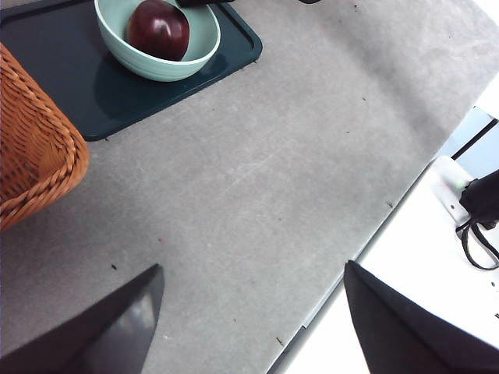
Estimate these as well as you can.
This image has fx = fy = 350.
I'd like to know the vertical offset, gripper frame, from my fingers' line to the dark green tray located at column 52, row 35. Use inches. No need to be exact.
Answer:
4 inches up.
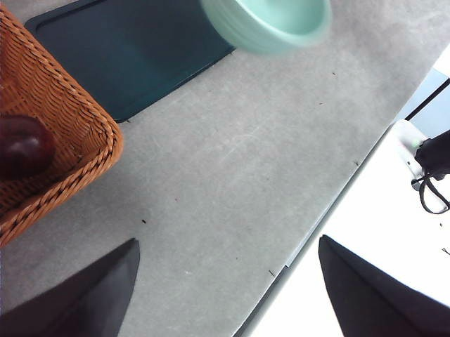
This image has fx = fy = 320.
I'd like to know the vertical offset, gripper frame, from my fingers' line to the teal bowl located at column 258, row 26. Use inches. No need to be exact.
Answer:
4 inches up.
